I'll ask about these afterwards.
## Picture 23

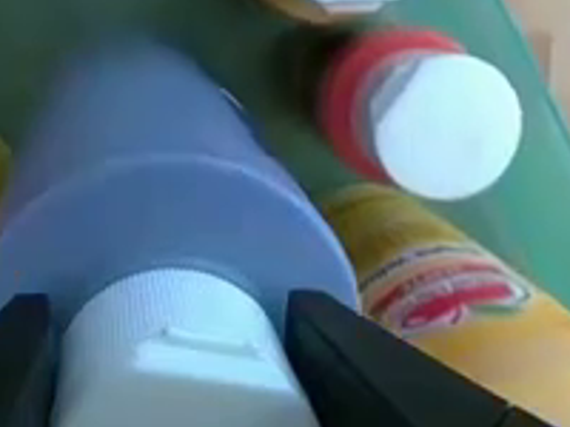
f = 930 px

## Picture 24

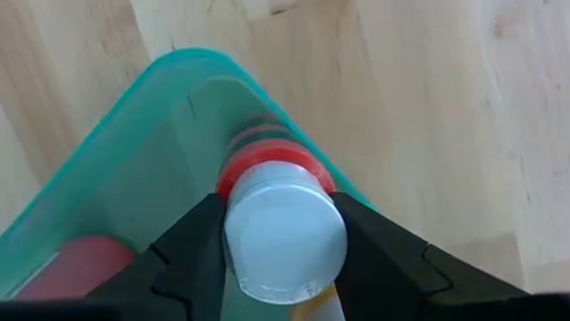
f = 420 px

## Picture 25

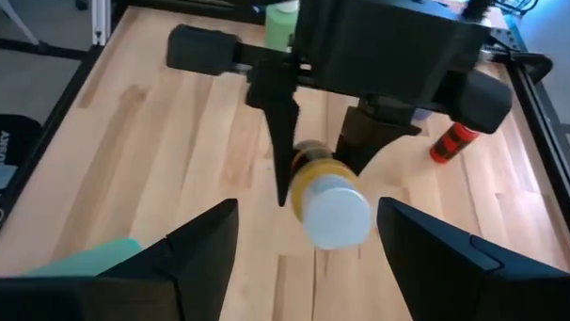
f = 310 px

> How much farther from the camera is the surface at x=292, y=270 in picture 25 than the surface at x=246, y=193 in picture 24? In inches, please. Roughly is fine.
11
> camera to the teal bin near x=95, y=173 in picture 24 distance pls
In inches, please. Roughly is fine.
7
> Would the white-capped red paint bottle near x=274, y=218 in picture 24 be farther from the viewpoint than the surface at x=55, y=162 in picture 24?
nope
